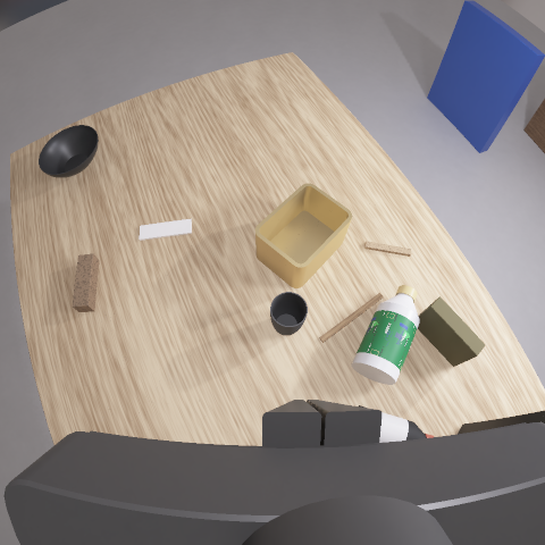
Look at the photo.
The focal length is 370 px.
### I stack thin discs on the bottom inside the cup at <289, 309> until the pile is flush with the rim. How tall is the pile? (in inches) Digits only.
2.6

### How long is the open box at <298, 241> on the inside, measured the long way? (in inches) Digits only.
4.4

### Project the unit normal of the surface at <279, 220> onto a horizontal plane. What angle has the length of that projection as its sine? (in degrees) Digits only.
90

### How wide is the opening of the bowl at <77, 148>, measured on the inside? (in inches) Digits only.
5.0

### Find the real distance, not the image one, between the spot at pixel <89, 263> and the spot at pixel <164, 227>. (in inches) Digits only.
5.4

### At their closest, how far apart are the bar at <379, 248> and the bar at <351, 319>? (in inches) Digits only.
2.9

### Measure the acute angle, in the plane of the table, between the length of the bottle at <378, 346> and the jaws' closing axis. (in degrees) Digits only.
62

